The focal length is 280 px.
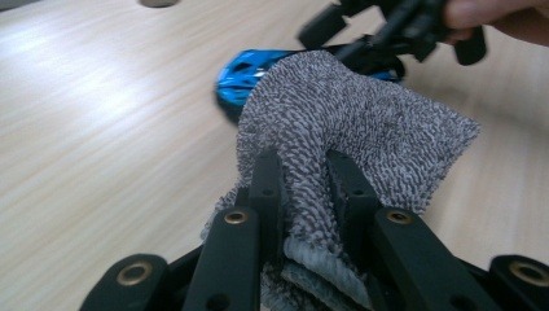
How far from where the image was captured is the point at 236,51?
282 millimetres

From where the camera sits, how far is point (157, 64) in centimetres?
25.9

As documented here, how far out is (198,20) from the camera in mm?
315

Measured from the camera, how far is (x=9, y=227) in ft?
0.51

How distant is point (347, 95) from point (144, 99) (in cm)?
17.8

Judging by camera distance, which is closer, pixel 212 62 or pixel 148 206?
pixel 148 206

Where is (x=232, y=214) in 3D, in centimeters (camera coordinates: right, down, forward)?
(-1.0, 1.4, 6.9)

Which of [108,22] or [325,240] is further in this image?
[108,22]

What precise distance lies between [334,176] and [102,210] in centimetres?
14.8

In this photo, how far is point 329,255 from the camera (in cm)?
7.1

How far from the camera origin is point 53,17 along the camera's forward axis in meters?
0.30

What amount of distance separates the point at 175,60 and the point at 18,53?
139 millimetres

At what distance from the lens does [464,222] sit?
0.588 feet

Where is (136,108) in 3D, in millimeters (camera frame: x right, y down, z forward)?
(-109, -38, 221)

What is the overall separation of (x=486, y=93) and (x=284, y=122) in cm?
26.6

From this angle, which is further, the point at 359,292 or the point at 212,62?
the point at 212,62

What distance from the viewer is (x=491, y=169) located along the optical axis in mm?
209

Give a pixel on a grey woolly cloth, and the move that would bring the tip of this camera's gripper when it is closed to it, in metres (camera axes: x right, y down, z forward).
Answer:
(350, 130), offset (0.018, -0.017, -0.010)
